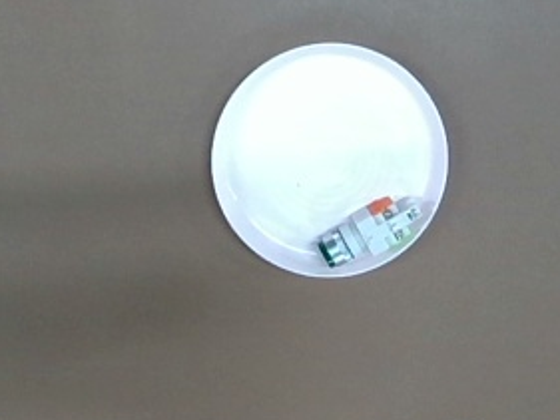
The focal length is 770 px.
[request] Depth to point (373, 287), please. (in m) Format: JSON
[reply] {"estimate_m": 0.636}
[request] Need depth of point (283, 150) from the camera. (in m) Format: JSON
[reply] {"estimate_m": 0.611}
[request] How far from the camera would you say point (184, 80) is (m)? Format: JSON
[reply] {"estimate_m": 0.603}
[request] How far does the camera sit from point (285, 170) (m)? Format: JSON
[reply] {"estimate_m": 0.614}
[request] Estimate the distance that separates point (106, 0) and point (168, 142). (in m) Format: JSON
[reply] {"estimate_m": 0.120}
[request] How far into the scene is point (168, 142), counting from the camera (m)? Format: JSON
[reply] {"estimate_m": 0.612}
